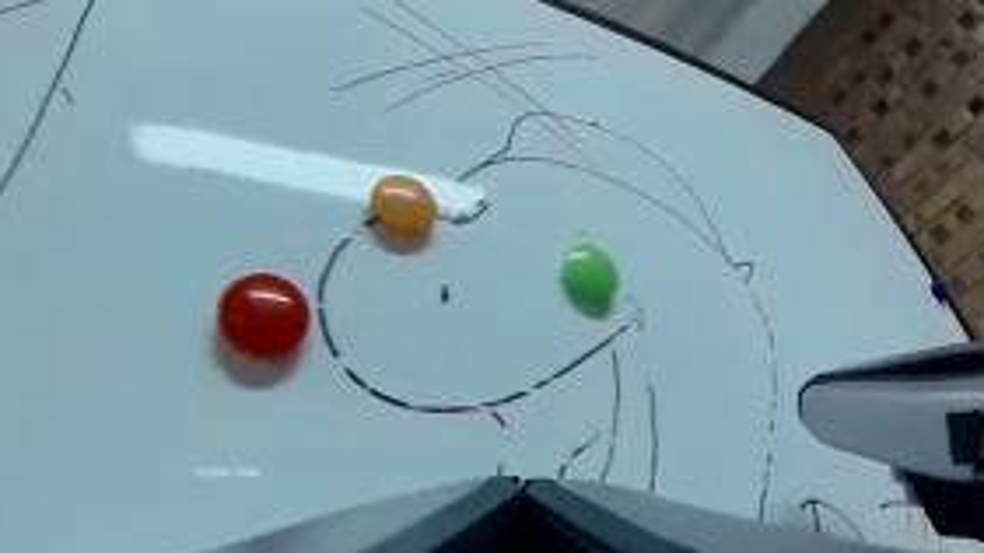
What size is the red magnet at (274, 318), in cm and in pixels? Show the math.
Real size ≈ 2.8 cm
Opposite edges: (218, 318), (309, 318)
Size in pixels = 309 - 218 = 91 px
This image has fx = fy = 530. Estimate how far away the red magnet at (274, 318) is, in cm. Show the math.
Distance = focal length · real size / size in pixels = 530 · 2.8 / 91 = 16.3 cm
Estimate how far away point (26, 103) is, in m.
0.166
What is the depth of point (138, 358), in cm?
13.7
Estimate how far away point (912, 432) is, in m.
0.151
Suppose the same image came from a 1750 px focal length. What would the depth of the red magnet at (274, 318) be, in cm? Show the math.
Distance = focal length · real size / size in pixels = 1750 · 2.8 / 91 = 53.8 cm
